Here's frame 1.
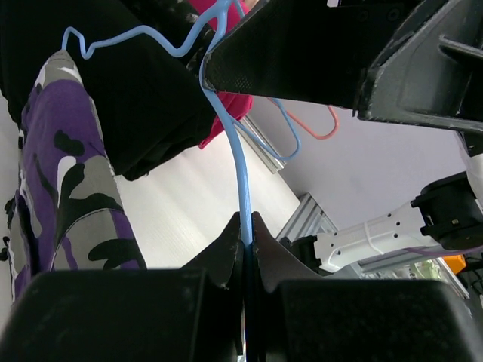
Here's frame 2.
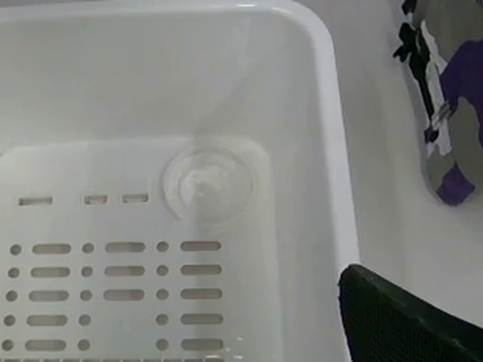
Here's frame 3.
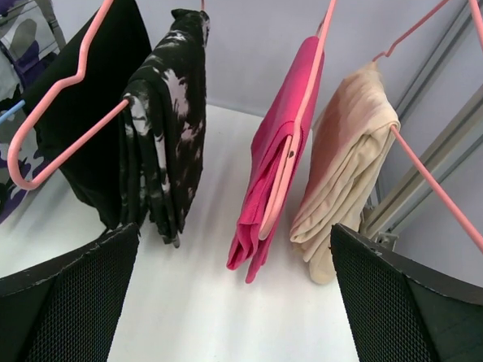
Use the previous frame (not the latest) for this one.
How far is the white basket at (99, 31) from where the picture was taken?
Approximately 38.0cm
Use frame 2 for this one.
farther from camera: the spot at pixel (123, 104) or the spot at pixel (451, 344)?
The spot at pixel (123, 104)
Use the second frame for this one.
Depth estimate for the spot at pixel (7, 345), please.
Approximately 42.8cm
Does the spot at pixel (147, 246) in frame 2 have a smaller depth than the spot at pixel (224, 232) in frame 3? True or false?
True
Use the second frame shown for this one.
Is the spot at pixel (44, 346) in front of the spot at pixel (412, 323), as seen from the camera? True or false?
False
